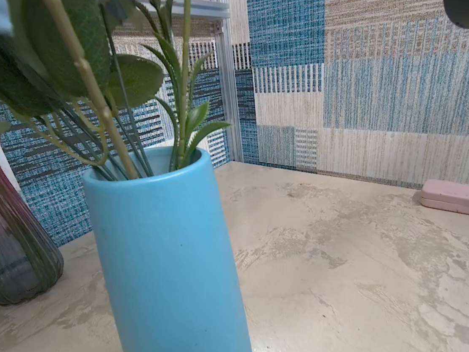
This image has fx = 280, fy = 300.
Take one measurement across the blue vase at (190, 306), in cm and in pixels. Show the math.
Physical span ~ 7.9 cm
Opposite edges: (116, 324), (241, 295)
Span in pixels = sqrt((241 - 116)**2 + (324 - 295)**2) = 128 px
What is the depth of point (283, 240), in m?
0.488
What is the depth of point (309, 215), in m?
0.559
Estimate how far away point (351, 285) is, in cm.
38.1
